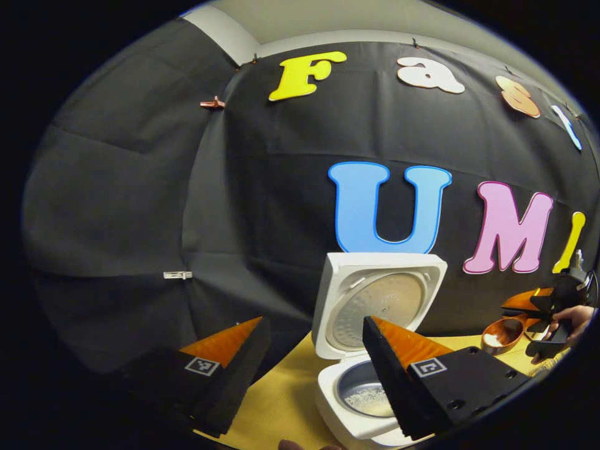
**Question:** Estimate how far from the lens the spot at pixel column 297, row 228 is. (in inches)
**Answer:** 24.0 in or so.

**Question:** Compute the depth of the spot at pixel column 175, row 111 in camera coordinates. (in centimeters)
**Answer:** I'd estimate 49.0 cm.

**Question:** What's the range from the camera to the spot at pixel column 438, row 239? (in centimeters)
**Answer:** 43.9 cm from the camera.

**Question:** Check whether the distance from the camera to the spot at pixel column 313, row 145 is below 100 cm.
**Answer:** yep

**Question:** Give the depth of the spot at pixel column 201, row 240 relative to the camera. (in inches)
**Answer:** Roughly 25.0 in from the viewpoint.

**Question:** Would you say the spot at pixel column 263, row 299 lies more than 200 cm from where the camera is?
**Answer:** nope

